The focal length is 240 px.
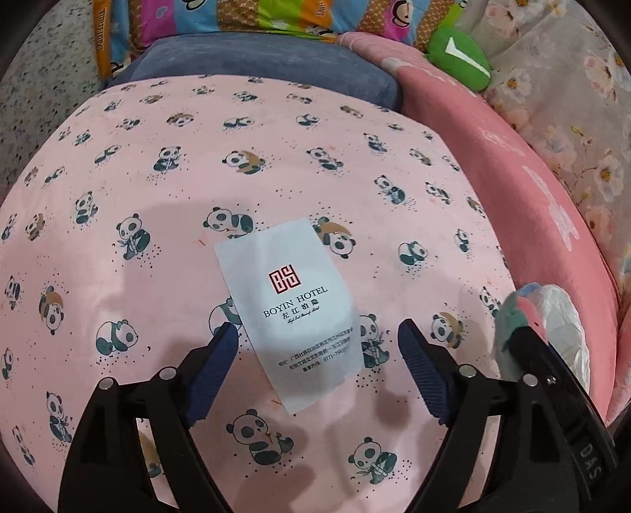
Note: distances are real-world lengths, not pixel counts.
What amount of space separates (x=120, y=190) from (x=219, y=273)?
0.408ft

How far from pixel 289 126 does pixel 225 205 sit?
0.133 m

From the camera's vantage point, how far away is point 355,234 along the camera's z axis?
0.186m

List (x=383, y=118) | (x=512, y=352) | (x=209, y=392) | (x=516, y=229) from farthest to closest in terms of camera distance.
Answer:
1. (x=516, y=229)
2. (x=383, y=118)
3. (x=512, y=352)
4. (x=209, y=392)

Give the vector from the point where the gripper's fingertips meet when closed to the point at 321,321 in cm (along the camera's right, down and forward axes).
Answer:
(0.3, 0.5, 1.5)

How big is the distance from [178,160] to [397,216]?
0.205m

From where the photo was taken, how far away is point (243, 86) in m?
0.277

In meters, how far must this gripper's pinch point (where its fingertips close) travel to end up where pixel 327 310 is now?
0.021

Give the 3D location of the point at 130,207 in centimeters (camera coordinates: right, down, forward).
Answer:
(-14.4, -3.8, 14.5)

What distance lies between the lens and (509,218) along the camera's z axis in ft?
1.189

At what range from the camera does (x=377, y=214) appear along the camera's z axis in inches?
8.05

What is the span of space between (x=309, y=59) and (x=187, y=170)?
0.530 metres

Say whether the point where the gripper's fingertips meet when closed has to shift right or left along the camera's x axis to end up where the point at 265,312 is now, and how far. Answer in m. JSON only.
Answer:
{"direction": "left", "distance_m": 0.030}

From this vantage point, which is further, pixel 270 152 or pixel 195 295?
pixel 270 152

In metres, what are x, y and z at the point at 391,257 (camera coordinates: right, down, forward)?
(0.059, 0.001, 0.185)

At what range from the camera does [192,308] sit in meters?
0.128

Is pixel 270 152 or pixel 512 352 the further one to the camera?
pixel 270 152

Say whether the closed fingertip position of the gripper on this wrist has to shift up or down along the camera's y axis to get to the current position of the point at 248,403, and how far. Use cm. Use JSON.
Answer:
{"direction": "down", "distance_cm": 4.5}

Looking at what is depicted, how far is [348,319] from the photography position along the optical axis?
0.494ft

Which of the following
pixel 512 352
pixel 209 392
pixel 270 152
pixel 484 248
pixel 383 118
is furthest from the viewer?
pixel 383 118

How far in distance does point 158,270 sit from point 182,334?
45 mm

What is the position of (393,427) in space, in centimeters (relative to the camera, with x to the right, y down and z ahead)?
(4.9, 10.9, 12.0)

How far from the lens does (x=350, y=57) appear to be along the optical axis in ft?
1.886

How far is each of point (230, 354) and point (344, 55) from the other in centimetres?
85.3

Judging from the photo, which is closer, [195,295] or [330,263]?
[195,295]

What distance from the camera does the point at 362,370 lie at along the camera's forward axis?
0.136 meters

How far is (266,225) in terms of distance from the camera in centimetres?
16.9
